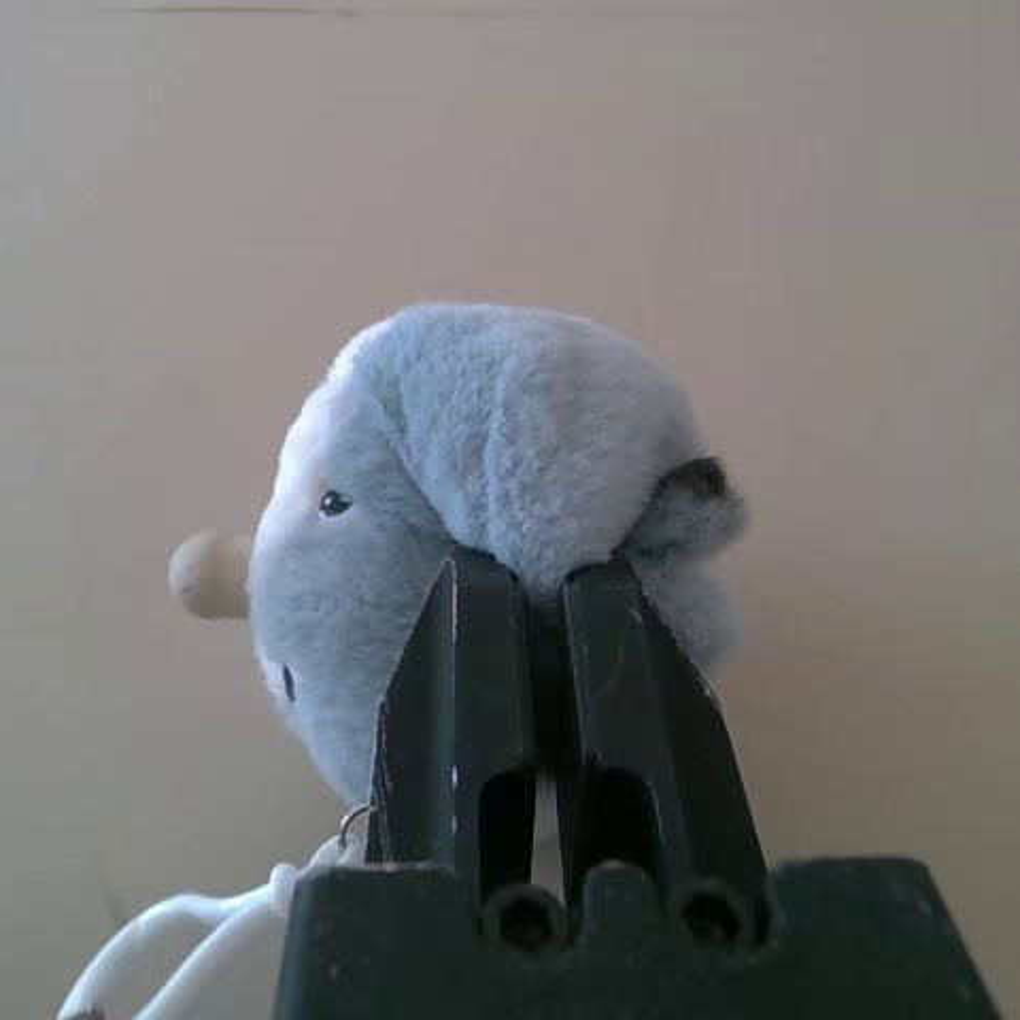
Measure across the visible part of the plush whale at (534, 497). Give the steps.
Real size ≈ 6.9 cm
Opposite edges: (250, 604), (698, 436)
Size in pixels = sqrt((698 - 250)^2 + (604 - 436)^2) = 478 px
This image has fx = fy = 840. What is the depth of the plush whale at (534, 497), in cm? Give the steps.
Depth = focal length * real size / size in pixels = 840 * 6.9 / 478 = 12.1 cm
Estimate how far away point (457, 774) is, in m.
0.079
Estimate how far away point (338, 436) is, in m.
0.121
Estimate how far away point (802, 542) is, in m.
0.176
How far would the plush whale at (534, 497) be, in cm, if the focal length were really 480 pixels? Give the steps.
Depth = focal length * real size / size in pixels = 480 * 6.9 / 478 = 6.9 cm
